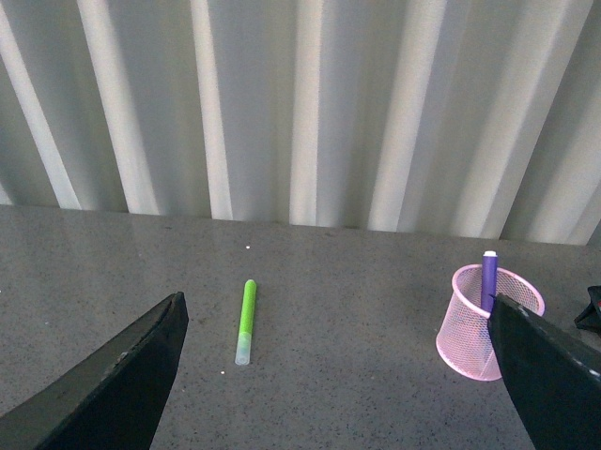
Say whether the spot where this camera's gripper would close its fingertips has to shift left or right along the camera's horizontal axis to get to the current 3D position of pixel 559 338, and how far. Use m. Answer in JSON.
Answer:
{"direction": "right", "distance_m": 0.046}

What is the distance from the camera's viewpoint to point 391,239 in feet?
2.15

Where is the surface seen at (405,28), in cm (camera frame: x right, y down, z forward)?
(14.4, -27.8, 51.1)

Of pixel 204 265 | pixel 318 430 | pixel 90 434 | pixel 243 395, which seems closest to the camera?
pixel 90 434

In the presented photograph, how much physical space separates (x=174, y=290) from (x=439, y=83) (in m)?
0.48

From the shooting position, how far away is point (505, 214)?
0.66m

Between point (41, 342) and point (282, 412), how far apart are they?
292 mm

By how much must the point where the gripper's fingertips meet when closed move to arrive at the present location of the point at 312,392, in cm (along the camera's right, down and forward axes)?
(0.3, 14.7, 28.6)

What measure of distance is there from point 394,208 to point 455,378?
0.32m

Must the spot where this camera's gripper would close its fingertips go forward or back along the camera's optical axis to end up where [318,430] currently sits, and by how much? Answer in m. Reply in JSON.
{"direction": "forward", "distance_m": 0.250}

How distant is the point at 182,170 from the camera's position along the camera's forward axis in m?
0.69

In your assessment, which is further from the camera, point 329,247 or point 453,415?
point 329,247

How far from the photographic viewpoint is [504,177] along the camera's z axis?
60.3cm

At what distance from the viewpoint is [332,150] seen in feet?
1.99

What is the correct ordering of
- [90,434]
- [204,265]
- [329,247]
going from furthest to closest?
[329,247], [204,265], [90,434]

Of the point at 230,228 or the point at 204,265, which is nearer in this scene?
the point at 204,265

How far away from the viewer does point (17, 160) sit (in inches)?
26.65

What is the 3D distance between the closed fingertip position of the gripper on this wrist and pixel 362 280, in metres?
0.46

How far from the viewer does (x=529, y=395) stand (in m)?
0.08

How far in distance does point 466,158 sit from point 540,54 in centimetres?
18.4

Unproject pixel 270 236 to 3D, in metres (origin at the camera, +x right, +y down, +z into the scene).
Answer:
(-0.051, 0.011, 0.647)

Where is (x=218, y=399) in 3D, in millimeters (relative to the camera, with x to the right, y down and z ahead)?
(-83, 171, 375)

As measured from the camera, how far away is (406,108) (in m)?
0.56

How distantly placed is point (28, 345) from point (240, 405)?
261 mm

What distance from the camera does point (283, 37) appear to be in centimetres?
54.4

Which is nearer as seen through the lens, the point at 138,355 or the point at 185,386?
the point at 138,355

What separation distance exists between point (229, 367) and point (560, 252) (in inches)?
23.36
